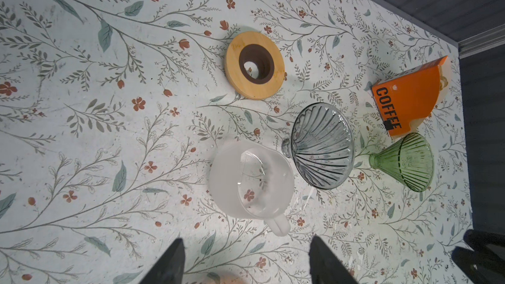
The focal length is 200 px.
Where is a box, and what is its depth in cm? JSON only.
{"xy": [405, 99], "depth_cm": 40.0}
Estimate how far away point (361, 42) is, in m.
0.453
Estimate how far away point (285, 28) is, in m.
0.376
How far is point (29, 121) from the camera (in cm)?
22.6
